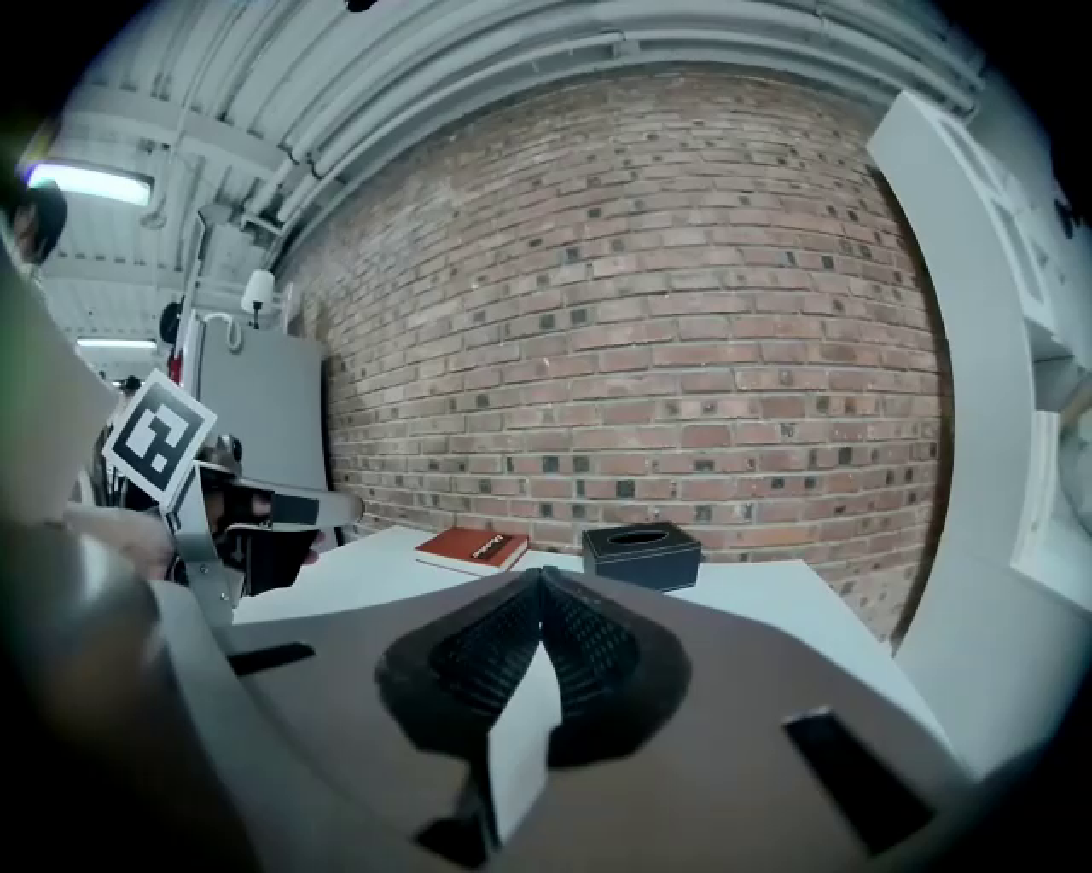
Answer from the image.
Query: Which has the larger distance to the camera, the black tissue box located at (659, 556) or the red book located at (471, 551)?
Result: The more distant is the red book.
